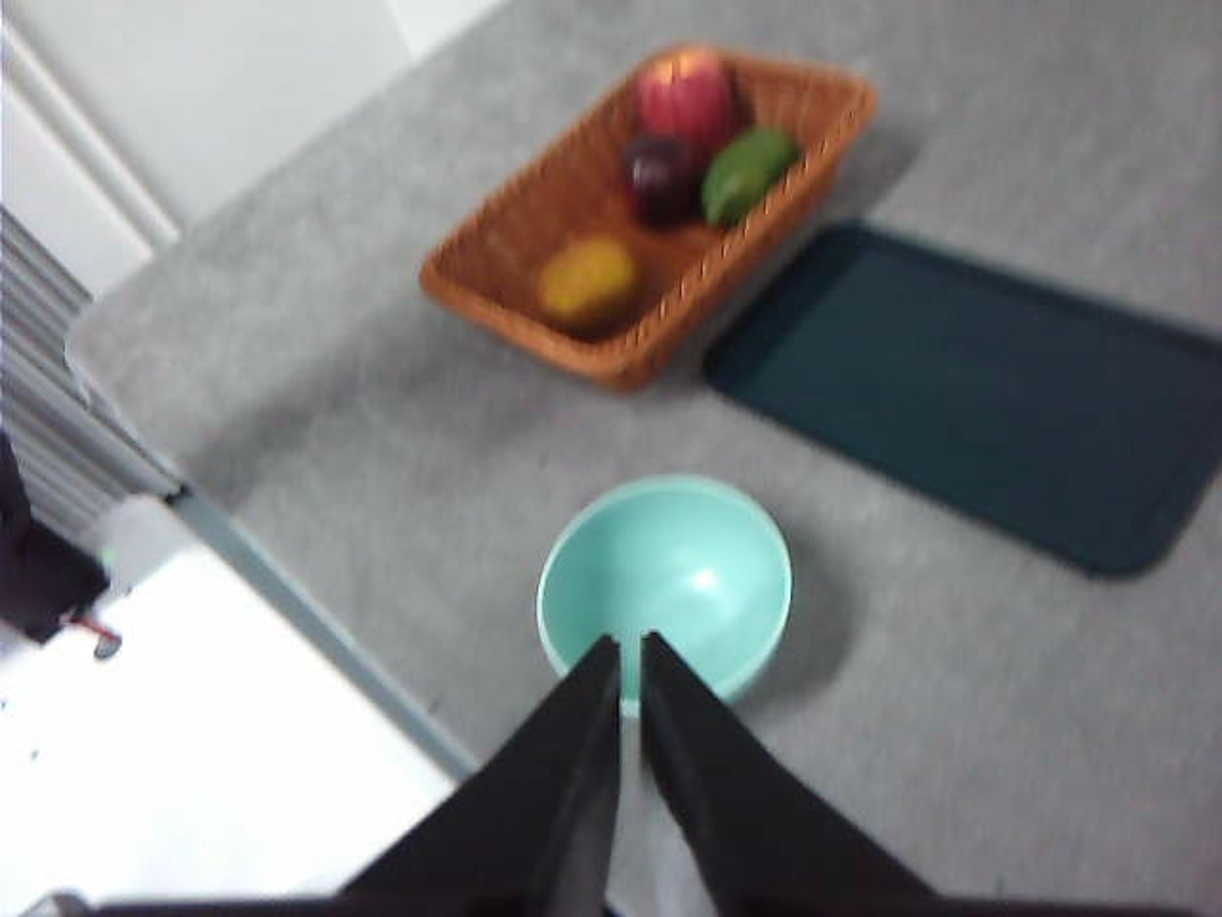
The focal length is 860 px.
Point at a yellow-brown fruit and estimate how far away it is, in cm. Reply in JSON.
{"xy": [589, 279], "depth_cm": 53.6}
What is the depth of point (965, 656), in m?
0.398
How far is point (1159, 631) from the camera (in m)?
0.384
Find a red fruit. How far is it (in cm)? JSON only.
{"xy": [684, 90], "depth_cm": 58.8}
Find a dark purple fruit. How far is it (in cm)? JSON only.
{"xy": [661, 176], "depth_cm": 56.4}
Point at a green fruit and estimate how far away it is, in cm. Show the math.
Location: (747, 172)
Opposite edges: (703, 213), (784, 132)
Size in the image = √((784 - 703)² + (213 - 132)²) = 115 px
True size ≈ 7.2 cm
Distance from the camera = focal length · true size / size in the image = 860 · 7.2 / 115 = 53.8 cm
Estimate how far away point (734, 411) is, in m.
0.511
